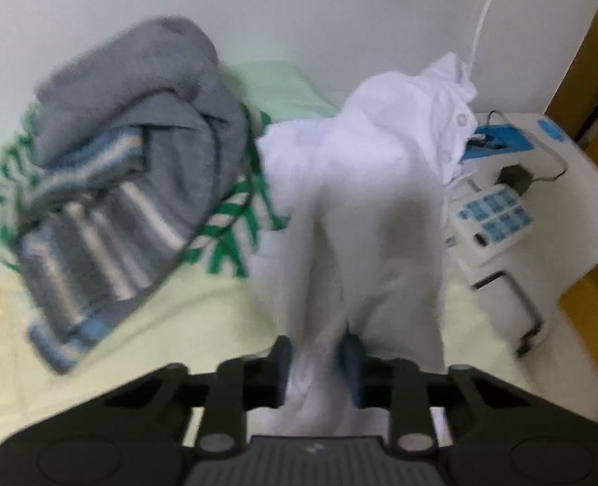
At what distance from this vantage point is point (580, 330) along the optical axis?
3.375ft

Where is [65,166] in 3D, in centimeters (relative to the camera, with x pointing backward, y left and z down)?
(-22.7, 19.3, -6.6)

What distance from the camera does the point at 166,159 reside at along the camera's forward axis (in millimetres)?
222

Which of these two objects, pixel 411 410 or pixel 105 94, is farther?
pixel 105 94

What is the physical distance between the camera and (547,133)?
2.240ft

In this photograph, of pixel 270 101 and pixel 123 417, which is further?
pixel 270 101

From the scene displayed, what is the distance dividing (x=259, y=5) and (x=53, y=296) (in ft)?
1.312

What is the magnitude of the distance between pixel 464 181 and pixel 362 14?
311mm

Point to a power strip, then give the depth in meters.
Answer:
(494, 218), 0.417 meters

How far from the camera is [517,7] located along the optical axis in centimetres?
46.8

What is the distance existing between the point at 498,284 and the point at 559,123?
3.106 feet

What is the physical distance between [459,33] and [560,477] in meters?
0.686

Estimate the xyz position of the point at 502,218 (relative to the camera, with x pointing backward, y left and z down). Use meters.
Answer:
(-0.420, -0.287, -0.038)

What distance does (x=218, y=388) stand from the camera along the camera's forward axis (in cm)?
8.3

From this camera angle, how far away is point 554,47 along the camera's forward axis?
0.591 metres

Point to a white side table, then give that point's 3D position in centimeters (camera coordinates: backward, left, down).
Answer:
[580,196], at (-54.6, -60.8, -11.3)

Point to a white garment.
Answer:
(376,164)

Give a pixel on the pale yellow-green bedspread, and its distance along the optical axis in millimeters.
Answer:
(171, 314), 216 millimeters

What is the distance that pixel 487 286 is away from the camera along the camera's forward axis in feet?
1.265

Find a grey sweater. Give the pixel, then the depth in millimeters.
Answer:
[140,110], 208 millimeters

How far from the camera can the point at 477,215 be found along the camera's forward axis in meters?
0.416

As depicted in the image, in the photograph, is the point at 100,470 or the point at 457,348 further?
the point at 457,348
